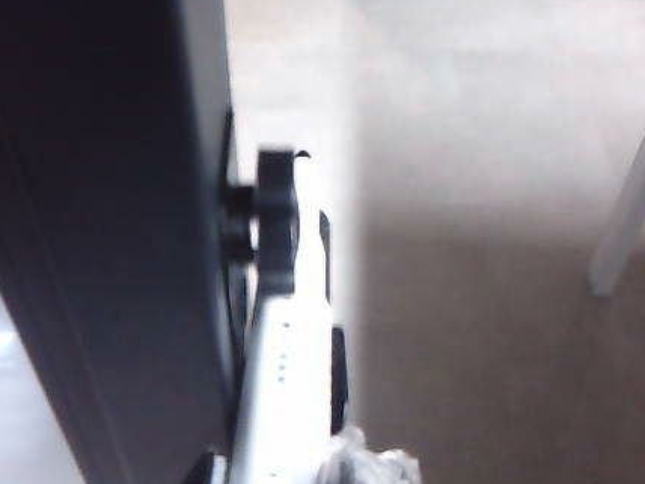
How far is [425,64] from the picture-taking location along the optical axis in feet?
5.786

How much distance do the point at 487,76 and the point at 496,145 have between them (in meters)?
0.266

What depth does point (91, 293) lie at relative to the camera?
10.0cm

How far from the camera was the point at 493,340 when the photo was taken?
122.1 cm

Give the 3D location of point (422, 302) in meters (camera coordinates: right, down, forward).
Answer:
(0.186, 0.111, 1.273)

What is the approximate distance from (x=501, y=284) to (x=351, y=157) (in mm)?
445

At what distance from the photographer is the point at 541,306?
127.1 cm

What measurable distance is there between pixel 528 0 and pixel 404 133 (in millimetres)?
752

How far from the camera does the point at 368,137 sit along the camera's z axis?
1570 millimetres

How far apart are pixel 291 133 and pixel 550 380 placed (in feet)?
2.574

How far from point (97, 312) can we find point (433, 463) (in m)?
1.037

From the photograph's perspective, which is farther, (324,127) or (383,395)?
(324,127)

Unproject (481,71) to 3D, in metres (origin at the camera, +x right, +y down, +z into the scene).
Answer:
(0.413, -0.442, 1.748)

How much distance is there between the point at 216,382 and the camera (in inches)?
4.37

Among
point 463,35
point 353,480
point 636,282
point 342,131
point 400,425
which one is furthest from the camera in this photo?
point 463,35

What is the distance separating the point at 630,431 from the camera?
3.637 ft

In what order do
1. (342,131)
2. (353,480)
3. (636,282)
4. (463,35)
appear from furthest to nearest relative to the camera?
(463,35)
(342,131)
(636,282)
(353,480)

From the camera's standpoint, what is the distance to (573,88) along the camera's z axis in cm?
170.7

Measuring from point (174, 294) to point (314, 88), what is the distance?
64.66 inches

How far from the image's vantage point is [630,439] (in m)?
1.100

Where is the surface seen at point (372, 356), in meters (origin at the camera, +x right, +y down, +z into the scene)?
(0.087, 0.197, 1.195)

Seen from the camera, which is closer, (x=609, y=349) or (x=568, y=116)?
(x=609, y=349)

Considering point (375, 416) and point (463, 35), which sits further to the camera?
point (463, 35)
